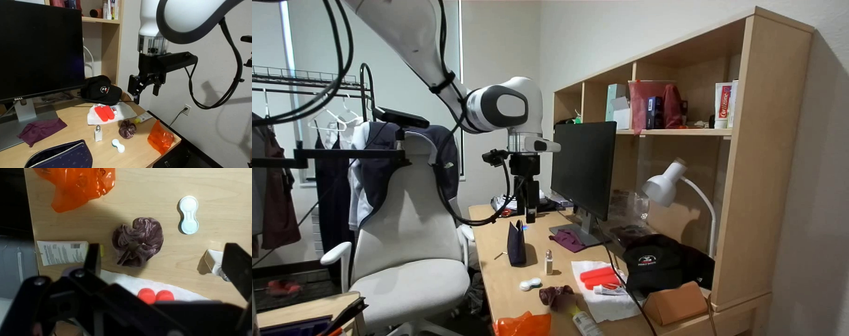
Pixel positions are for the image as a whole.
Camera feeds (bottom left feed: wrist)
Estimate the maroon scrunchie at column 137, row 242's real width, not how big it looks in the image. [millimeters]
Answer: Around 89 mm across.
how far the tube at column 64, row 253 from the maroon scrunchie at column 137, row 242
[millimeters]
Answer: I'd say 140 mm.
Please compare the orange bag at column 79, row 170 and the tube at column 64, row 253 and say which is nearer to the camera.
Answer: The orange bag, I think.
